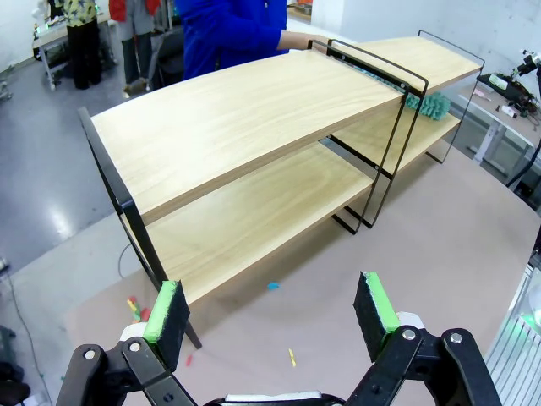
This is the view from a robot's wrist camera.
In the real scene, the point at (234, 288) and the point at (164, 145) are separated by 34.3 cm, point to point.
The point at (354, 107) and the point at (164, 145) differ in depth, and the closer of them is the point at (164, 145).
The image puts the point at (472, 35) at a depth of 225.4 cm.
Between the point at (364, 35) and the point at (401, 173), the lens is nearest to the point at (401, 173).
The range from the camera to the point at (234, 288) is 55.5 cm.
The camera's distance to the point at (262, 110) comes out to 33.8 cm.
